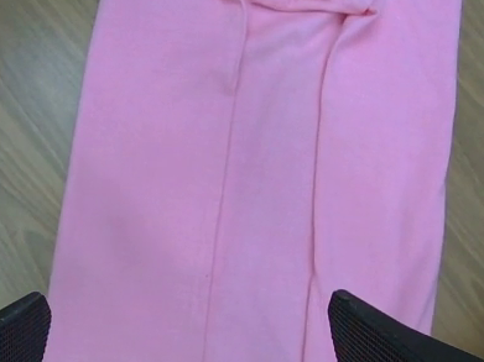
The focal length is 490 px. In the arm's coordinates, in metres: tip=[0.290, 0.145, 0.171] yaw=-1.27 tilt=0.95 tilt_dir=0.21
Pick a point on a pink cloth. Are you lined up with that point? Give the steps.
Pink cloth: pixel (264, 131)
Where the gripper would land if it went straight down: (164, 289)
Error right in the picture ≈ 0.066 m
Error up in the picture ≈ 0.101 m
Picture right, in the arm's axes = (cos(yaw), sin(yaw)) = (cos(-1.27), sin(-1.27)) = (0.296, -0.955)
Picture up, in the arm's axes = (-sin(yaw), cos(yaw)) = (0.955, 0.296)
Move = error right × picture right + error up × picture up = 0.066 × (0.296, -0.955) + 0.101 × (0.955, 0.296) = (0.116, -0.033) m
Goal = tip + move = (0.290, 0.145) + (0.116, -0.033) = (0.406, 0.112) m
Length of the move = √(0.116² + (-0.033)²) = 0.121 m
Lined up (within 0.02 m)? 0.121 ≥ 0.02, so no
